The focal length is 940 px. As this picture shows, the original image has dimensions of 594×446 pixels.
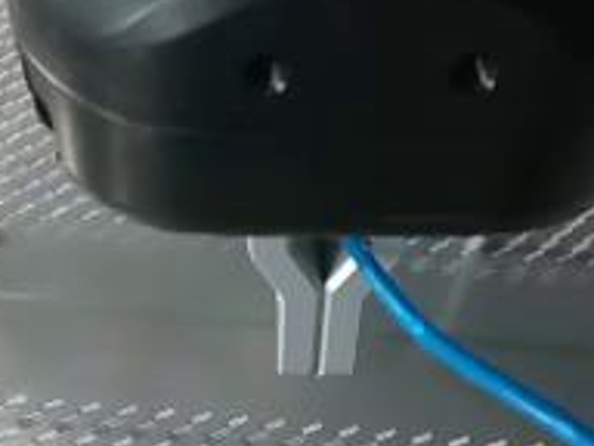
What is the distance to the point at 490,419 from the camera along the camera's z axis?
516mm

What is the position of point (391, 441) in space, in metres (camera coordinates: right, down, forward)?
(0.051, 0.117, 0.500)

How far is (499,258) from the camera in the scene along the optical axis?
1.960 feet

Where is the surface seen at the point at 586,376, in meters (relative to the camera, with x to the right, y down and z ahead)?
(0.166, 0.088, 0.544)

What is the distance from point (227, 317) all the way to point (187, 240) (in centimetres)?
6.4

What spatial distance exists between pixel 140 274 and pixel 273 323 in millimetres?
87

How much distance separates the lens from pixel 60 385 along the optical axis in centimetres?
50.2

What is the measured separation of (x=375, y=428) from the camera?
50.5cm

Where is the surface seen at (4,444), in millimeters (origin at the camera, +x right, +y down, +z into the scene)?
(-152, 115, 474)

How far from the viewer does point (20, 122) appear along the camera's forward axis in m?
0.634

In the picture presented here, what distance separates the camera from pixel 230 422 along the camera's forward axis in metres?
0.499

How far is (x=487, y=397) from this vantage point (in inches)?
20.71

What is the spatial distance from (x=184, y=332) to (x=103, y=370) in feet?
0.169

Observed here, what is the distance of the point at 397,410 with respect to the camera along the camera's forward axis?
1.687ft

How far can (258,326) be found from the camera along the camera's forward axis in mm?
542
